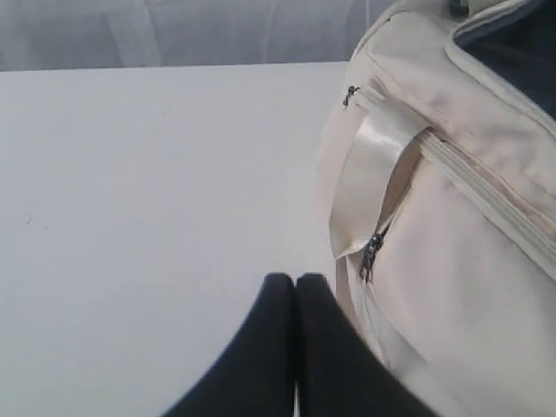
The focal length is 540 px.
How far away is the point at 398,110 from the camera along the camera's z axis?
361 mm

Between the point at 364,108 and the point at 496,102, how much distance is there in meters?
0.090

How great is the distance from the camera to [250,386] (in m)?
0.076

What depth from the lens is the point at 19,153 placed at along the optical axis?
0.630 m

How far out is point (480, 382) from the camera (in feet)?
1.096

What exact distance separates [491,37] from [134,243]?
35.9cm

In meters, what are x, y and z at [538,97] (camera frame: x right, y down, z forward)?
(0.209, -0.088, 0.429)

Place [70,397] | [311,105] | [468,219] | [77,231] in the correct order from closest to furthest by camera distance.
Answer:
1. [468,219]
2. [70,397]
3. [77,231]
4. [311,105]

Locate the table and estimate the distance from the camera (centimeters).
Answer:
(102, 205), 56.4 centimeters

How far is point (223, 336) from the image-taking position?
44.6 centimetres

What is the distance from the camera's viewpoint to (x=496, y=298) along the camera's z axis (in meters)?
0.313

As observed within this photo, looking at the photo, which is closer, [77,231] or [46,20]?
[77,231]

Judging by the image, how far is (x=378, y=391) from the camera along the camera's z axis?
75 mm

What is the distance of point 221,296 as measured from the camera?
474mm

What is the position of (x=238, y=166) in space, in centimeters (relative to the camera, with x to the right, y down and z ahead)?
(-4.4, -4.7, 60.1)

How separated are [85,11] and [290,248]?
0.496 m

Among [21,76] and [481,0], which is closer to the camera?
[481,0]

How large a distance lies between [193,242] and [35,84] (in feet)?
1.279
